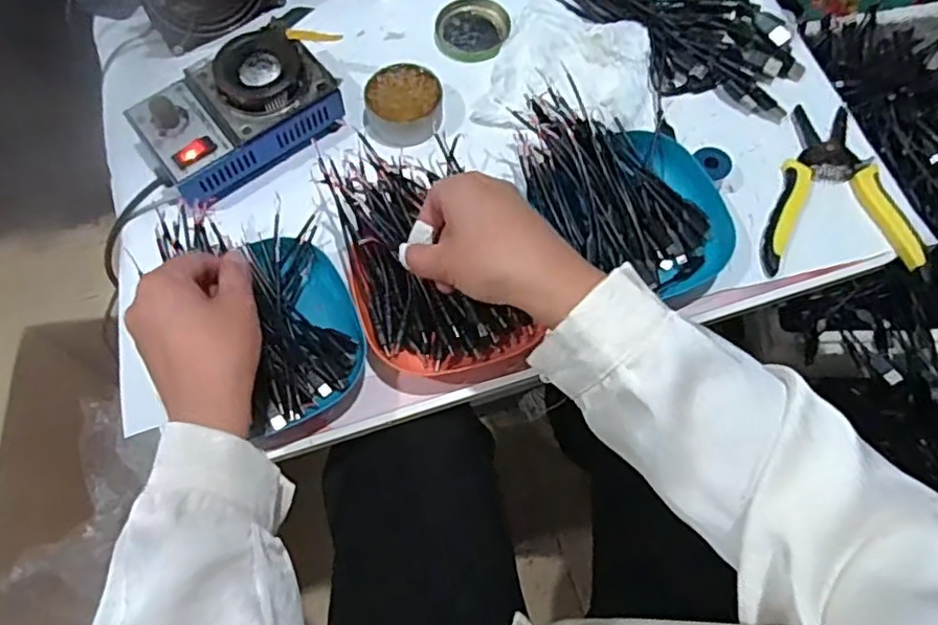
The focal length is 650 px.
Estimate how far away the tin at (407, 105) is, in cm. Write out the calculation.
Opposite edges: (402, 63), (402, 148)
Real size ≈ 7.2 cm
Size in pixels = 148 - 63 = 85 px
Depth = focal length × real size / size in pixels = 650 × 7.2 / 85 = 55.1 cm
